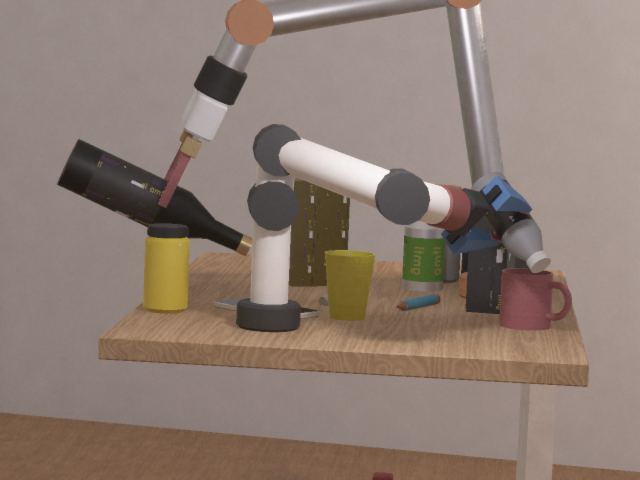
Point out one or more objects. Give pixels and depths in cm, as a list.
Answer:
- jar [166, 268]: 279.2 cm
- cup [348, 283]: 279.7 cm

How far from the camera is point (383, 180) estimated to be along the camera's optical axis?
8.304ft

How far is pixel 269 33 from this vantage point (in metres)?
2.949

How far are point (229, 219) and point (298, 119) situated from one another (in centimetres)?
38.8

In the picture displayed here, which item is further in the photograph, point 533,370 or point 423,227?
point 423,227

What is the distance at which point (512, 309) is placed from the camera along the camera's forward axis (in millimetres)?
2794

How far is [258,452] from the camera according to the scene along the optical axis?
616.7 cm

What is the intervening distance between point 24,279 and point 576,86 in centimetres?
188.6

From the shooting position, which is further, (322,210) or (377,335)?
(322,210)

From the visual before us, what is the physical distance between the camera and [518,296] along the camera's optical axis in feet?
9.148

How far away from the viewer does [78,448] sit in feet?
20.073

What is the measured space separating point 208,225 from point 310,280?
0.210 meters

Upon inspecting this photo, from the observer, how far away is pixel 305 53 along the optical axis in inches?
245.44

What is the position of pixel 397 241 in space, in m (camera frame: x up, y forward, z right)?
(-0.005, 6.225, 0.239)

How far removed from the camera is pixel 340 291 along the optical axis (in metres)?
2.802

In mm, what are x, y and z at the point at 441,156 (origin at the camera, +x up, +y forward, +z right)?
(255, 6165, 371)

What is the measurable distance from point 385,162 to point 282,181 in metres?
3.546

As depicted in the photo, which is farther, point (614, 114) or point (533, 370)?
point (614, 114)
